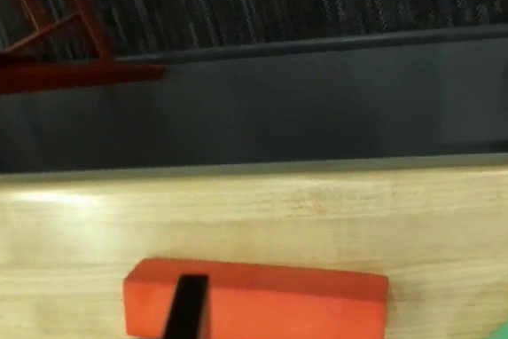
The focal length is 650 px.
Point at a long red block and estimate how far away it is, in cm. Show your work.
Location: (283, 309)
Edge pixels: (123, 294), (385, 317)
Apparent span = √((385 - 123)² + (317 - 294)²) = 263 px
True span ≈ 15.0 cm
Distance = focal length × true span / apparent span = 650 × 15.0 / 263 = 37.1 cm
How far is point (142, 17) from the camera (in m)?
1.443
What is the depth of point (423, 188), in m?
0.362
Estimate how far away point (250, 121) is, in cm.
143.9
